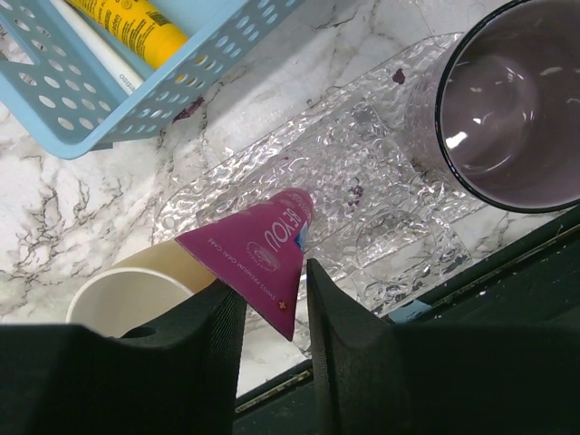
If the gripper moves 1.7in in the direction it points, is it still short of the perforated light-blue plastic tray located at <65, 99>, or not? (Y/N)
Y
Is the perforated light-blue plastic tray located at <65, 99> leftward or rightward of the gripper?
left
